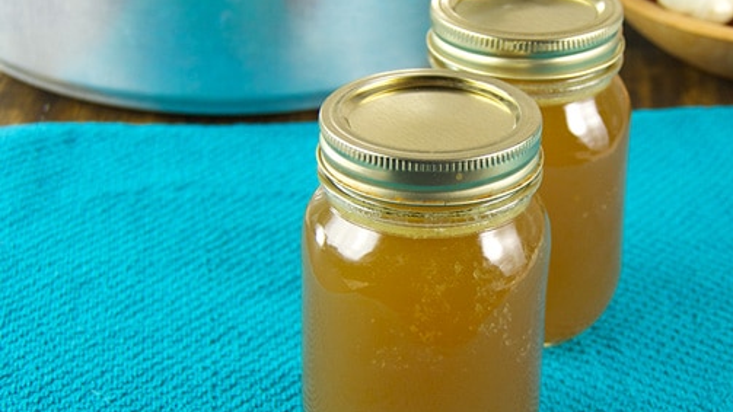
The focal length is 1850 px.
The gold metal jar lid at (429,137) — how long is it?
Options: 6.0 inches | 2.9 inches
2.9 inches

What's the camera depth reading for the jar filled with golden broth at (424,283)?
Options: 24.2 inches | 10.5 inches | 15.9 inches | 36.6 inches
24.2 inches

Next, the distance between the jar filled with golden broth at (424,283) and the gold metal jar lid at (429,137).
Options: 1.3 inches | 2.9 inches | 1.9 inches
1.9 inches

